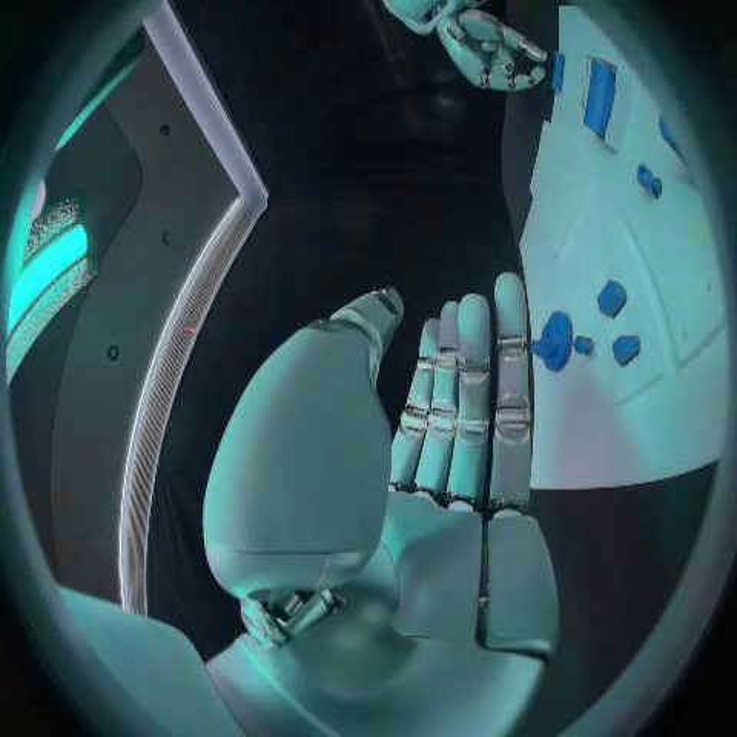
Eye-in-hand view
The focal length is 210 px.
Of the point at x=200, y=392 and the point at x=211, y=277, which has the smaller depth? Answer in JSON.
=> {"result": "point at x=200, y=392"}
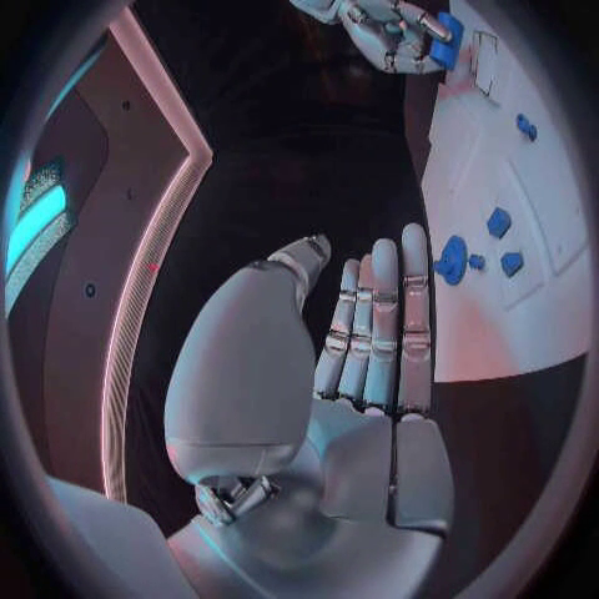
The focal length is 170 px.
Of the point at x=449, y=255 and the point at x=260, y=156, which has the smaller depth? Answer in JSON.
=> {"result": "point at x=449, y=255"}
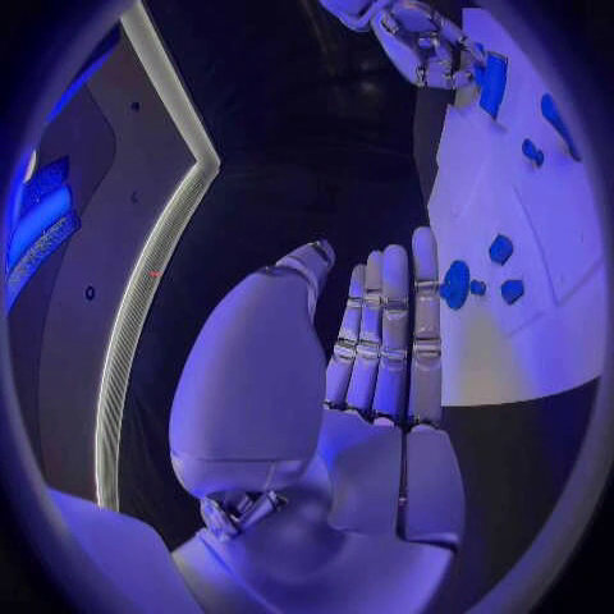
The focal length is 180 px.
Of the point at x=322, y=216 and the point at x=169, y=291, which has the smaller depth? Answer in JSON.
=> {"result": "point at x=322, y=216"}
